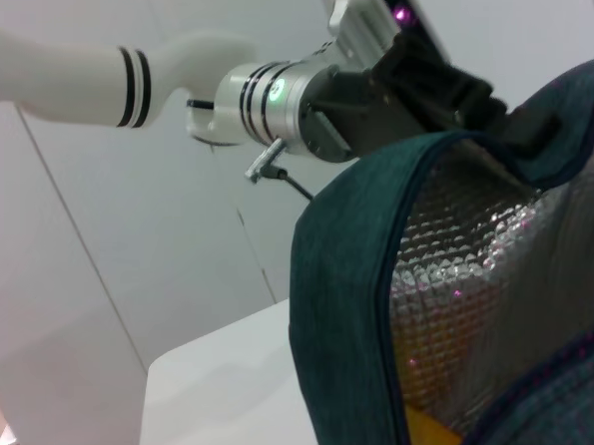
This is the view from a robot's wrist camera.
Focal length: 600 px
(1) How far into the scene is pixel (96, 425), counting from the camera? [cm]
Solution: approx. 159.6 cm
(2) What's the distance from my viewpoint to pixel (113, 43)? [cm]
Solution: approx. 139.2 cm
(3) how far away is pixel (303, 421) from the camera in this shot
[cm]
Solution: approx. 46.5 cm
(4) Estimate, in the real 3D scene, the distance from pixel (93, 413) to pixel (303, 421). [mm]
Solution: approx. 1289 mm
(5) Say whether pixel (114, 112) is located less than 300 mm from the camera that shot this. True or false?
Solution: false
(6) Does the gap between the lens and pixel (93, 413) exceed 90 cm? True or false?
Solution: true
